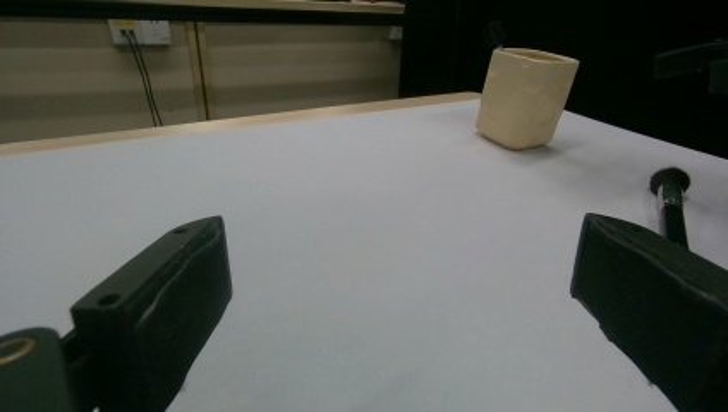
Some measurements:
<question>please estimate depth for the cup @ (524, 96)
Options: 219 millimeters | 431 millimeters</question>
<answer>431 millimeters</answer>
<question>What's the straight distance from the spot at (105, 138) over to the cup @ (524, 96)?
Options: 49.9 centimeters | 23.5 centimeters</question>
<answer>49.9 centimeters</answer>
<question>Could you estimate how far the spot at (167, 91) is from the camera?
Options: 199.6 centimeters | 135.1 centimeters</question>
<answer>135.1 centimeters</answer>
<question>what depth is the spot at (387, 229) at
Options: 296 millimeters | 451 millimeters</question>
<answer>296 millimeters</answer>
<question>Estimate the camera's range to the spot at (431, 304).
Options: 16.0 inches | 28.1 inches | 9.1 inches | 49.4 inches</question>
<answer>9.1 inches</answer>
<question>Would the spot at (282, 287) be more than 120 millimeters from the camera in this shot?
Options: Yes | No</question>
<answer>Yes</answer>
